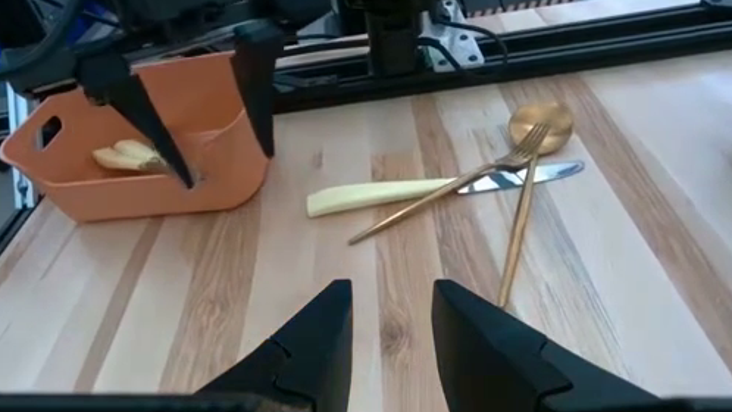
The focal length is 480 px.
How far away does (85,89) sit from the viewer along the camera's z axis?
0.251m

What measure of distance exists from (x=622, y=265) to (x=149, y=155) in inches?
15.21

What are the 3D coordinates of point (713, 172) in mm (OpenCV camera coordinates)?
(250, -24, 349)

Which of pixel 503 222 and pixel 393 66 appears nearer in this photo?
pixel 503 222

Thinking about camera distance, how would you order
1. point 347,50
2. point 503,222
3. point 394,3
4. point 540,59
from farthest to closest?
point 347,50, point 540,59, point 394,3, point 503,222

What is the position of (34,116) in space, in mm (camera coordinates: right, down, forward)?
(-291, -78, 404)

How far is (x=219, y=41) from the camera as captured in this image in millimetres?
295

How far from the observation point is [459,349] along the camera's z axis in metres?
0.085

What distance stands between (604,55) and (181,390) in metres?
0.480

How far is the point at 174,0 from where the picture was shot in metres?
0.233

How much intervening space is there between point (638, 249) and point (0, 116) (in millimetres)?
671

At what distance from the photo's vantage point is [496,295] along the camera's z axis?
29.6 centimetres

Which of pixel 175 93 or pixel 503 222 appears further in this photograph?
pixel 175 93

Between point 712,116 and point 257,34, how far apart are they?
0.369 m

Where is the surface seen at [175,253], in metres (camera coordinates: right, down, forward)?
(-0.149, 0.037, 0.364)

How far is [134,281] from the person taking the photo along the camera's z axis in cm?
34.6

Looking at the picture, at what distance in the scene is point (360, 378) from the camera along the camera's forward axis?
0.264 metres

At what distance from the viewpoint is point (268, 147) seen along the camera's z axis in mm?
323

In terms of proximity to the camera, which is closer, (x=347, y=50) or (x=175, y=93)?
(x=175, y=93)

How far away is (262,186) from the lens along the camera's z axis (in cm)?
41.6

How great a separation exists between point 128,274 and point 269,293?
0.397 ft

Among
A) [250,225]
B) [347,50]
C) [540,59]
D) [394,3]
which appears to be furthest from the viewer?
[347,50]

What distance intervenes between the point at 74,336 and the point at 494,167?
0.334 m
